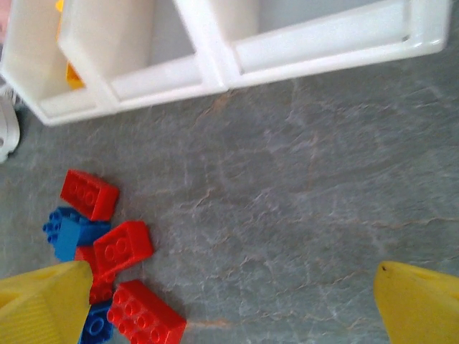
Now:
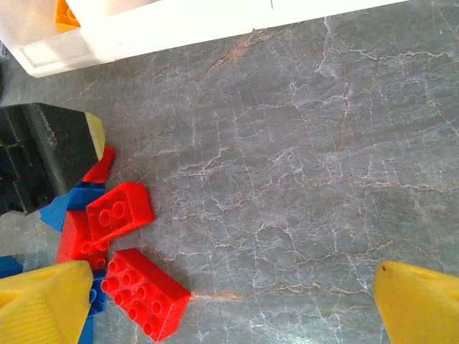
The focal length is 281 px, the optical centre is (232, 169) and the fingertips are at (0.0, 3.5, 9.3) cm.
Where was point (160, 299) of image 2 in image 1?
[158, 327]
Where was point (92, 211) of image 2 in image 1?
[99, 246]
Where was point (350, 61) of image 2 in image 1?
[314, 112]
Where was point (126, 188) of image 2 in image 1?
[128, 226]
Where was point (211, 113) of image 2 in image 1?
[200, 157]
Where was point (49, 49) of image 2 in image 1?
[60, 103]
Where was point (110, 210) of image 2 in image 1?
[114, 246]
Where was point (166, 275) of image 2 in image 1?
[165, 304]
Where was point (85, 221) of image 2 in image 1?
[93, 256]
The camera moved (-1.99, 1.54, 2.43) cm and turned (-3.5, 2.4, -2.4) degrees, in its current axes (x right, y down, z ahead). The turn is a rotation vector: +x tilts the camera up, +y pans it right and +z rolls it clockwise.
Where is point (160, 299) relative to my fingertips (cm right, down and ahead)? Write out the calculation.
Match in image 1: (158, 327)
Lens distortion: small
With the camera's turn undone = (158, 327) rotated by (3.5, -2.4, 2.4) degrees = (142, 304)
Parallax in x = 142 - 160 = -18 px
Pixels from centre = 142 - 232 = -90 px
Depth = (focal length · move right - pixels from centre · move ahead) / parallax = (281 · (-1.99) - (-90) · 2.43) / (-18) = (-559.19 - (-218.7)) / (-18) = -340.49 / (-18) = 18.9 cm
Right of the camera = (x - centre x) · depth / focal length = (160 - 232) · 18.9 / 281 = -4.8 cm
Down from the camera = (y - centre y) · depth / focal length = (299 - 169) · 18.9 / 281 = 8.7 cm
Offset = (right, down, depth) - fingertips = (-4.8, 8.7, 18.9) - (0.0, 3.5, 9.3) = (-4.8, 5.2, 9.6) cm
Is that point where the fingertips would close? no
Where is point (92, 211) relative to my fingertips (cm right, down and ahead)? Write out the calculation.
Match in image 1: (99, 246)
Lens distortion: small, but the shift is too small to rely on once the turn is undone
Estimated depth ≈ 22.0 cm
Right of the camera = (x - centre x) · depth / focal length = (92 - 232) · 22.0 / 281 = -11.0 cm
Down from the camera = (y - centre y) · depth / focal length = (211 - 169) · 22.0 / 281 = 3.3 cm
Offset = (right, down, depth) - fingertips = (-11.0, 3.3, 22.0) - (0.0, 3.5, 9.3) = (-11.0, -0.2, 12.7) cm
Is that point where the fingertips would close? no
